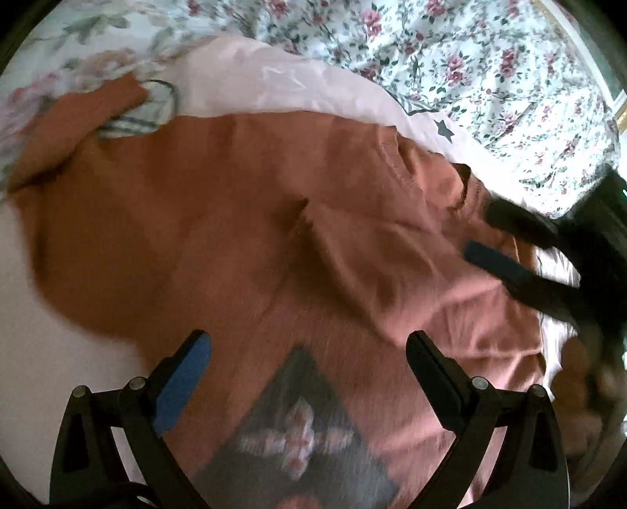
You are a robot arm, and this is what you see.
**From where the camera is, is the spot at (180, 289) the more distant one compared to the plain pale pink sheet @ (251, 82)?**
No.

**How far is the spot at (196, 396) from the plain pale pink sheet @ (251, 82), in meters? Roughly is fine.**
0.29 m.

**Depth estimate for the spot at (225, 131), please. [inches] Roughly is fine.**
7 in.

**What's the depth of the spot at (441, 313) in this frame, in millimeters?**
197 mm.

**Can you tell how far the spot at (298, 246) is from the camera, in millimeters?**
172 mm.

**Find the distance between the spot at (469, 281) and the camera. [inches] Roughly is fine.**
7 in.

